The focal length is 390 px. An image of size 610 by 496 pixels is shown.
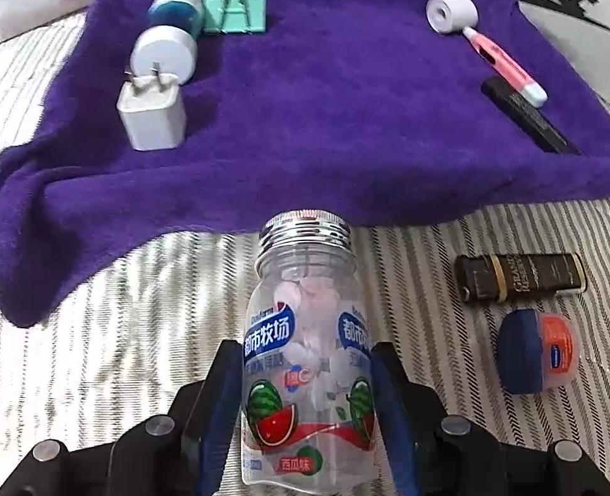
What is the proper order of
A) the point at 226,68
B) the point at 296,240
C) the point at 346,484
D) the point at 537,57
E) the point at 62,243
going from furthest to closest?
the point at 537,57 > the point at 226,68 > the point at 62,243 > the point at 296,240 > the point at 346,484

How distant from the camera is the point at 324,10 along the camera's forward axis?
25.8 centimetres

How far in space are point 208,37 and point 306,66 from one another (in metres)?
0.073

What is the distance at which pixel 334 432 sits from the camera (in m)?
0.087

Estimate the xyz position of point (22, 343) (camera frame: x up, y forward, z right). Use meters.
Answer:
(-0.041, 0.134, -0.124)

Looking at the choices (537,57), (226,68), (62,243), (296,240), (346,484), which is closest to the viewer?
(346,484)

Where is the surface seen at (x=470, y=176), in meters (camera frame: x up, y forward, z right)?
(0.030, 0.153, 0.071)

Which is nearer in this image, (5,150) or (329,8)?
(5,150)

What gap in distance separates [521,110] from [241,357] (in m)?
0.222

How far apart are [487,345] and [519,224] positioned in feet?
0.238

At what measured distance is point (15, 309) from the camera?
12.4cm

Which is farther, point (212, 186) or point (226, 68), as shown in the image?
point (226, 68)

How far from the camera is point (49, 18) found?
0.801 feet

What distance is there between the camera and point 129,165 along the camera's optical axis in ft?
0.572

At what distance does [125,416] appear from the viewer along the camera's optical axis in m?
0.127

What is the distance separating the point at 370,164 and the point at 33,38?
31.8 centimetres

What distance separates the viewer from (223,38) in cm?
22.9

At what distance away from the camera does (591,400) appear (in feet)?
0.456

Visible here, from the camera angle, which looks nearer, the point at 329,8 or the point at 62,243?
the point at 62,243

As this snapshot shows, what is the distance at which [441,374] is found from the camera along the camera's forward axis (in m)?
0.144

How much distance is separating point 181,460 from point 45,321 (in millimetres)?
113

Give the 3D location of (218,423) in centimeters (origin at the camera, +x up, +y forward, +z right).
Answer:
(-4.0, 8.1, -2.0)

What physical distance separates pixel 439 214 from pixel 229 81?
0.137m
